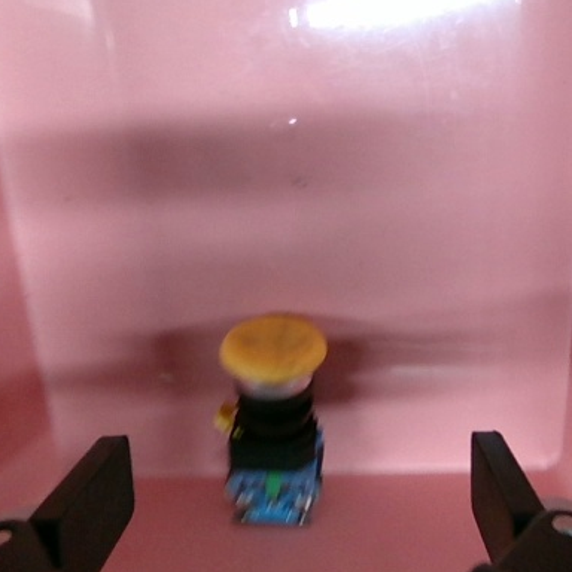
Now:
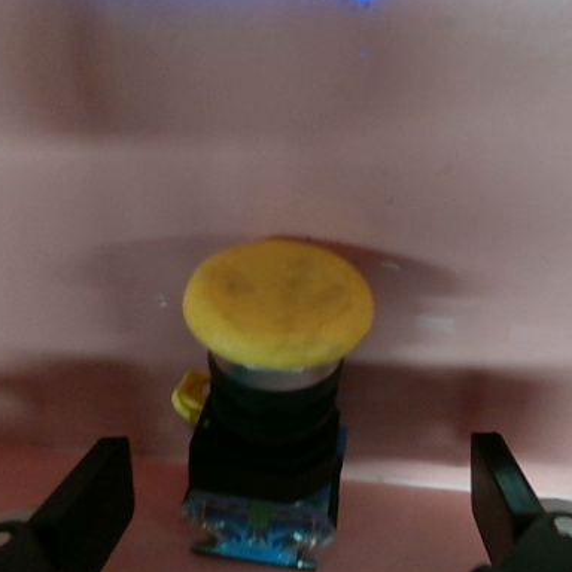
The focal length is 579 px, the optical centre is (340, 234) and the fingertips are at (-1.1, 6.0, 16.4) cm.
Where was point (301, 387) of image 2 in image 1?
[289, 396]
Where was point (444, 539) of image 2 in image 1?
[391, 502]
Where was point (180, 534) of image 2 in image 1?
[223, 511]
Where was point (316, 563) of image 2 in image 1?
[310, 521]
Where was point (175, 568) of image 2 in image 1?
[220, 536]
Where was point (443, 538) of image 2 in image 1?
[390, 501]
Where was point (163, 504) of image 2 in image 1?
[210, 498]
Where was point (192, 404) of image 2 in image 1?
[227, 421]
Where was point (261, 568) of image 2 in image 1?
[276, 529]
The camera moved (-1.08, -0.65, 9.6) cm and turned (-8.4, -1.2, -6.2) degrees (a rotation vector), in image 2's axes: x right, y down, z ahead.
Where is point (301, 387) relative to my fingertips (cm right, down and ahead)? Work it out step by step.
Same point in image 1: (289, 396)
Lens distortion: small
Without the rotation = (289, 396) rotated by (8.4, 1.2, 6.2) degrees = (290, 302)
Shift in y = 302 − 387 = -85 px
Pixels from centre = 302 − 234 = 68 px
Depth = (focal length × move down − pixels from centre × move ahead) / shift = (579 × (-0.65) − 68 × 9.6) / (-85) = (-376.35 − 652.8) / (-85) = -1029.15 / (-85) = 12.1 cm
Right of the camera = (x − centre x) × depth / focal length = (301 − 340) × 12.1 / 579 = -0.8 cm
Down from the camera = (y − centre y) × depth / focal length = (387 − 234) × 12.1 / 579 = 3.2 cm
Offset = (right, down, depth) − fingertips = (-0.8, 3.2, 12.1) − (-1.1, 6.0, 16.4) = (0.3, -2.8, -4.3) cm
Would closing now pinch that exact spot? no
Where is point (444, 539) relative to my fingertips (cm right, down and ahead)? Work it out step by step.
Same point in image 1: (391, 502)
Lens distortion: small
Without the rotation = (391, 502) rotated by (8.4, 1.2, 6.2) degrees = (377, 410)
Shift in y = 410 − 539 = -129 px
Pixels from centre = 410 − 234 = 176 px
Depth = (focal length × move down − pixels from centre × move ahead) / shift = (579 × (-0.65) − 176 × 9.6) / (-129) = (-376.35 − 1689.6) / (-129) = -2065.95 / (-129) = 16.0 cm
Right of the camera = (x − centre x) × depth / focal length = (444 − 340) × 16.0 / 579 = 2.9 cm
Down from the camera = (y − centre y) × depth / focal length = (539 − 234) × 16.0 / 579 = 8.4 cm
Offset = (right, down, depth) − fingertips = (2.9, 8.4, 16.0) − (-1.1, 6.0, 16.4) = (4.0, 2.4, -0.4) cm
Would closing now pinch that exact spot? no
